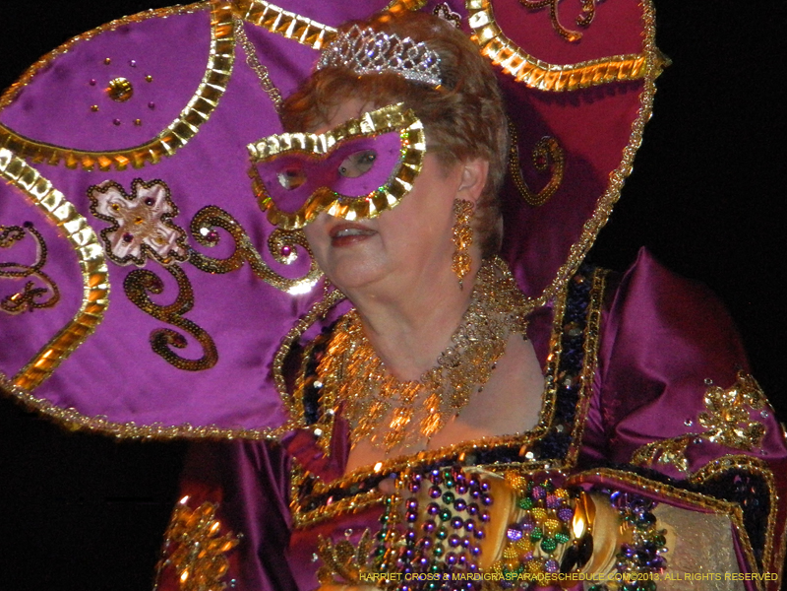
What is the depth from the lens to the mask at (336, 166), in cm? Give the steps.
Edge pixels: (254, 193), (425, 149)
Real size across the line of sight ~ 16.0 cm
Apparent size = sqrt((425 - 254)**2 + (193 - 149)**2) = 177 px
Focal length ~ 4980 px
Depth = focal length * real size / apparent size = 4980 * 16.0 / 177 = 450.2 cm
